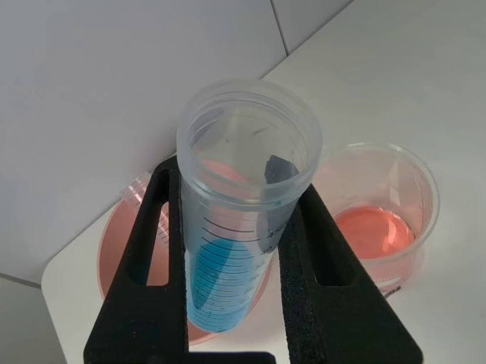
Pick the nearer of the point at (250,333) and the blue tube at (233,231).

The blue tube at (233,231)

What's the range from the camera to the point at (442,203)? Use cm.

33.1 cm

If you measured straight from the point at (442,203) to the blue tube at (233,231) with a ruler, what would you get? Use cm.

28.1 cm

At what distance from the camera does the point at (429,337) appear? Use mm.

293 mm

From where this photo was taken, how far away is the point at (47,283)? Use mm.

408 mm

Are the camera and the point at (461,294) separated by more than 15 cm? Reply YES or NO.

YES

